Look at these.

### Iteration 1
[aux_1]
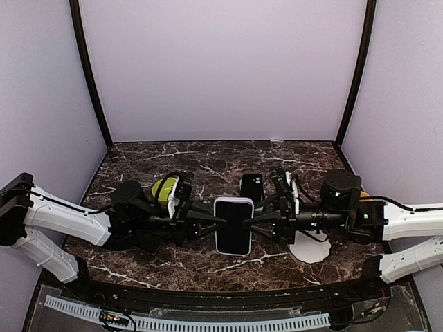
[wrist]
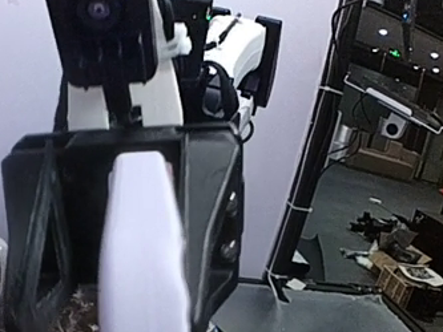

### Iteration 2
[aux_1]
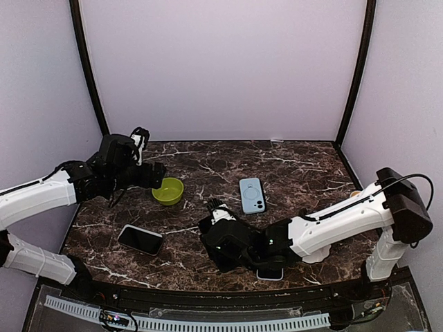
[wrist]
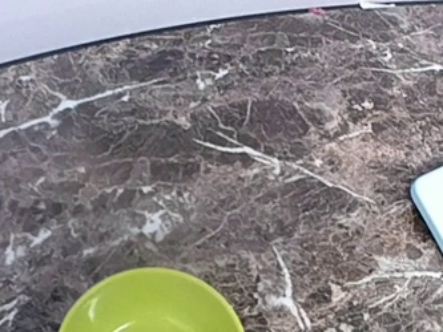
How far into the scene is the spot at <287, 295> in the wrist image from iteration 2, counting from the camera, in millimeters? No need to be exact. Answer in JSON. {"result_mm": 330}
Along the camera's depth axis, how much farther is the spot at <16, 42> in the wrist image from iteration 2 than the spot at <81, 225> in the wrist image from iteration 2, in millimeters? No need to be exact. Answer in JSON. {"result_mm": 125}
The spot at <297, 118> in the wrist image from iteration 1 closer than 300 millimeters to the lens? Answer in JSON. {"result": false}
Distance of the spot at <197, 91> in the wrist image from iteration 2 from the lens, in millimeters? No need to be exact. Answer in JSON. {"result_mm": 454}
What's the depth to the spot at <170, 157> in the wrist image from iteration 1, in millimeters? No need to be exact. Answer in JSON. {"result_mm": 168}
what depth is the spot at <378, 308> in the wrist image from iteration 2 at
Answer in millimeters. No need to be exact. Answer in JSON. {"result_mm": 329}
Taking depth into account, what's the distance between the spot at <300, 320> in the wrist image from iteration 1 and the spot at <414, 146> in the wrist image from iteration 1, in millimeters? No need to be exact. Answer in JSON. {"result_mm": 5034}
